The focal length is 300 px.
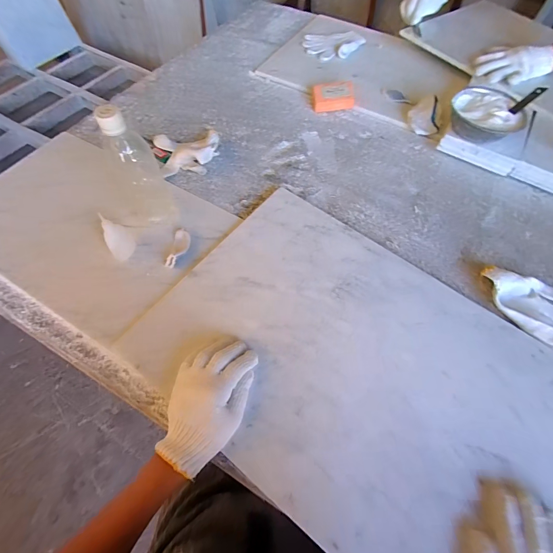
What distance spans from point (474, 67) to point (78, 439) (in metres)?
1.703

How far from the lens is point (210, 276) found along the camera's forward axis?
483 millimetres

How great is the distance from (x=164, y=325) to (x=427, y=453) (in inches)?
15.45

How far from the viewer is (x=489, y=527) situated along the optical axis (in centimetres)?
33.3

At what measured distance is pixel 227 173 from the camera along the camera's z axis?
618mm

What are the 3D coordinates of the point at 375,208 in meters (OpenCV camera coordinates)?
(0.196, -0.134, 0.590)

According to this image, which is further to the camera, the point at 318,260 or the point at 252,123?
the point at 252,123

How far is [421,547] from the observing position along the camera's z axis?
0.329m

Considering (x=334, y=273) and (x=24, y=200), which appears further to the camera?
(x=24, y=200)

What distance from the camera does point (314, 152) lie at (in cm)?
65.9

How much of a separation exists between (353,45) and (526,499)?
3.391 feet

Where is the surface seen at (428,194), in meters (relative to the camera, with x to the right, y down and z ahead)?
(0.313, -0.168, 0.613)

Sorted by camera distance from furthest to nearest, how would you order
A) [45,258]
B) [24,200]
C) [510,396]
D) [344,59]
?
1. [344,59]
2. [24,200]
3. [45,258]
4. [510,396]

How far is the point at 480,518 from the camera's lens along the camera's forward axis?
33.9 centimetres

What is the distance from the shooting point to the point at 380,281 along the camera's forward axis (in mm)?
490

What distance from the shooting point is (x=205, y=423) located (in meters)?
0.343

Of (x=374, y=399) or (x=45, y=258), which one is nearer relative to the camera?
(x=374, y=399)

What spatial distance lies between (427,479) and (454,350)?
0.576 ft

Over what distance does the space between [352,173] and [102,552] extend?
2.222 feet

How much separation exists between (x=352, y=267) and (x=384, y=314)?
0.304 ft

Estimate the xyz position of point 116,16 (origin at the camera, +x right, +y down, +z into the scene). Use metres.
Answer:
(-1.089, -1.766, 2.021)

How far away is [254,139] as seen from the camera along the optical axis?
0.677 meters

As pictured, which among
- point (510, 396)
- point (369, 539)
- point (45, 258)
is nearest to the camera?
point (369, 539)
